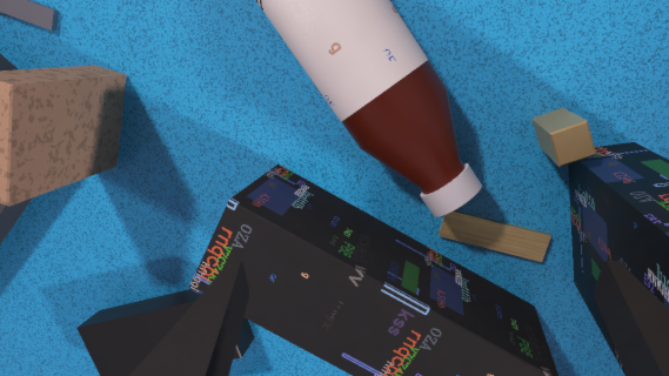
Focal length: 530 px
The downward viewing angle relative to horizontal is 71°.
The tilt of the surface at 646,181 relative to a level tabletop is 90°.
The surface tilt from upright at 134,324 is 90°.
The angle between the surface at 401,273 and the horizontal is 90°.
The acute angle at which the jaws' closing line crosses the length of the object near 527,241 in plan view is 13°.
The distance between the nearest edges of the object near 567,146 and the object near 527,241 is 47 millimeters.
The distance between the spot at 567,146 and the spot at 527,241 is 81 millimeters.
